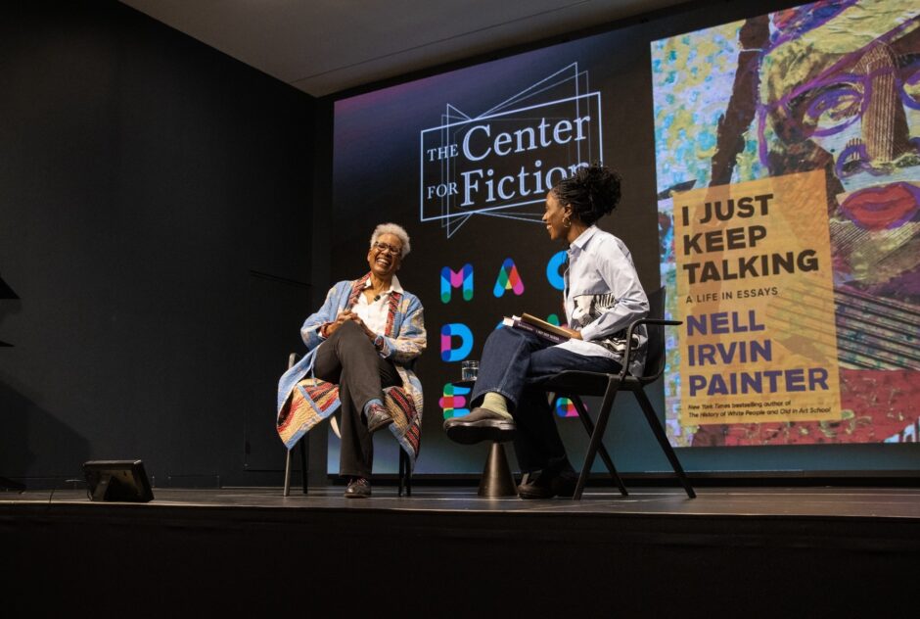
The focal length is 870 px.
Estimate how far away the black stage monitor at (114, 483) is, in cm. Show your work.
Endpoints: (85, 482), (149, 481)
Actual span ~ 17.6 cm
Span in pixels = sqrt((149 - 85)**2 + (482 - 481)**2) = 64 px
Depth = focal length * actual span / span in pixels = 870 * 17.6 / 64 = 239.3 cm
